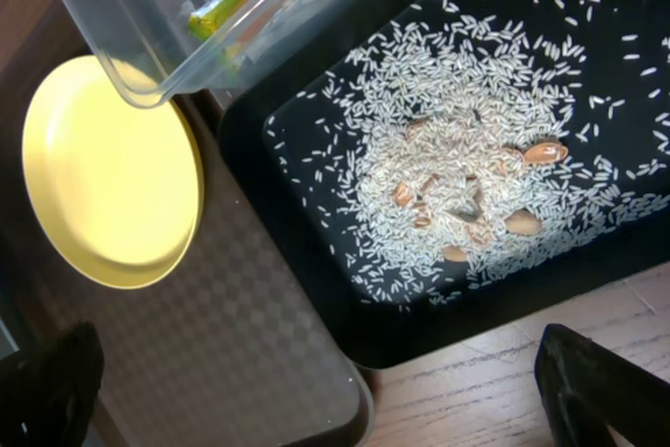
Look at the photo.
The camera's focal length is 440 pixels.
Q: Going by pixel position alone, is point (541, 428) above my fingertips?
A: Nope.
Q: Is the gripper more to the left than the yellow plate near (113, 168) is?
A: Nope.
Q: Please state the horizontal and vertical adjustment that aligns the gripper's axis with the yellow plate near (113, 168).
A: 167 millimetres to the left, 57 millimetres down.
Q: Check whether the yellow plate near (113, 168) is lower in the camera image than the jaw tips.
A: Nope.
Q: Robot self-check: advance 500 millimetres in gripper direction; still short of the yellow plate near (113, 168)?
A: Nope.
